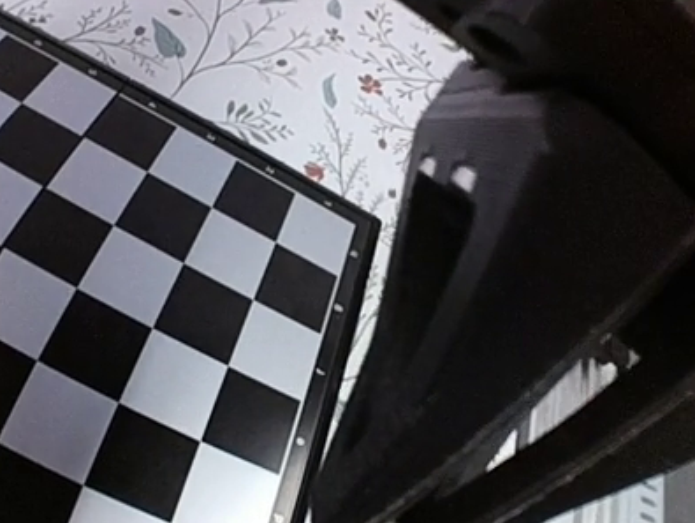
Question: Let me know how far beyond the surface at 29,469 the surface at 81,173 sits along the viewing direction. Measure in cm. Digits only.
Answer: 6.0

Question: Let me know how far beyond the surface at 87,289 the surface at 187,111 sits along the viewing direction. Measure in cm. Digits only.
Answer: 6.6

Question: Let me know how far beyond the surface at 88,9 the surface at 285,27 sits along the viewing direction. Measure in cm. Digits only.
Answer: 7.7

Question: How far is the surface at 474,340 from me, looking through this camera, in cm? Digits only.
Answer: 7.0

